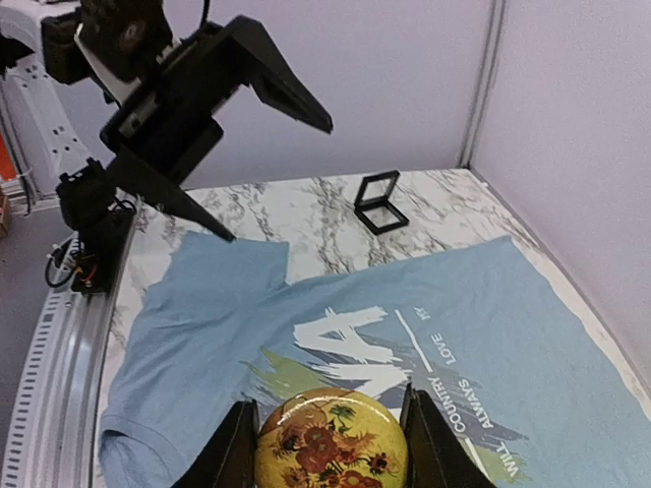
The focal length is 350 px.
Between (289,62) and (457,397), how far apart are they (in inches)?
23.70

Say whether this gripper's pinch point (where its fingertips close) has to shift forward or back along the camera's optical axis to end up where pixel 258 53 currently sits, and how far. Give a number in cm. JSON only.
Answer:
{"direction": "forward", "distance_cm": 7.1}

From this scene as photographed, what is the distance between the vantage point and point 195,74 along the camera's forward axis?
0.177 m

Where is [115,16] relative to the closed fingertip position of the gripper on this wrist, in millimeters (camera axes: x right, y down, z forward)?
(-83, -143, 12)

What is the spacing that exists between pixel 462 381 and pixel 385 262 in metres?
0.211

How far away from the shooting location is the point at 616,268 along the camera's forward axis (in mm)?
411

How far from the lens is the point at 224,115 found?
62.9cm

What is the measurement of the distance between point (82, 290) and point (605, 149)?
82.9cm

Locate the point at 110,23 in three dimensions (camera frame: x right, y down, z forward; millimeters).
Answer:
(-85, -89, 107)

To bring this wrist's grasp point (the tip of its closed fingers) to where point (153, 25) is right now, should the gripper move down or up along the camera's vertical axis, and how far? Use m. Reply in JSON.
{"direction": "up", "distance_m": 0.149}

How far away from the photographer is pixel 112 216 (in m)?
0.482

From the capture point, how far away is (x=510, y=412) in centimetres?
32.5

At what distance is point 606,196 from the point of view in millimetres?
424

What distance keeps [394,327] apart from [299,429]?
1.153ft

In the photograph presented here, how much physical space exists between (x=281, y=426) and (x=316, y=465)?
0.58 inches

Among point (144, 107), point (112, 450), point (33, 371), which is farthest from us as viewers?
point (33, 371)

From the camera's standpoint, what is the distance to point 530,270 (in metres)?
0.502

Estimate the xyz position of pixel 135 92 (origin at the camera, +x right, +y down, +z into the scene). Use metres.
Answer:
(-0.106, -0.087, 0.173)

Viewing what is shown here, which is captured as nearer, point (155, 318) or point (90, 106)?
point (155, 318)

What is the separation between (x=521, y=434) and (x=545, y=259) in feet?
1.103

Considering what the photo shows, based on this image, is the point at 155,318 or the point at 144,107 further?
the point at 155,318

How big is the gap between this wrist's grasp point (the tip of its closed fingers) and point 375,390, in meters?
0.289

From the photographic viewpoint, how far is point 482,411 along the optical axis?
32.9 centimetres

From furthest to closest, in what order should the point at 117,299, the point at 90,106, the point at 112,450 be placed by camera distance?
the point at 90,106 → the point at 117,299 → the point at 112,450

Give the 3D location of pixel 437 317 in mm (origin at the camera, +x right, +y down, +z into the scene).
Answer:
(156, 99, 431)

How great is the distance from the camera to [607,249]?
1.406 ft
